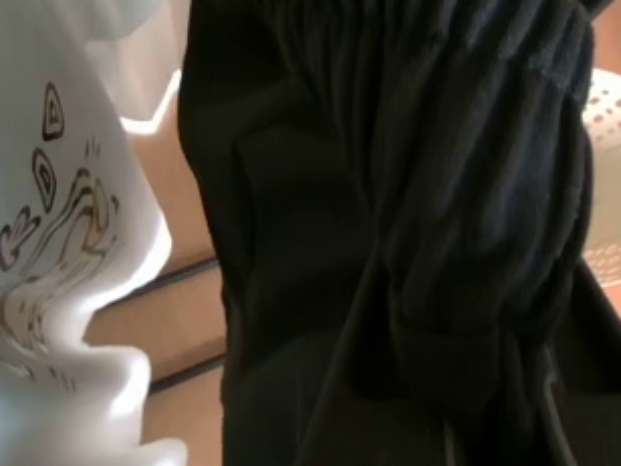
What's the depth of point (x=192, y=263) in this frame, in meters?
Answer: 1.199m
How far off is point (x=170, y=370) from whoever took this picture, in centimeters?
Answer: 116.6cm
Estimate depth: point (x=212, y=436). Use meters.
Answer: 1.152m
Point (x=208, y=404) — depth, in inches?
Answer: 45.9in
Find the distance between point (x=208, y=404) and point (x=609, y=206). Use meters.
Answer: 0.815m
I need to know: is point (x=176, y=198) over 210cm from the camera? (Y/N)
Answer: N
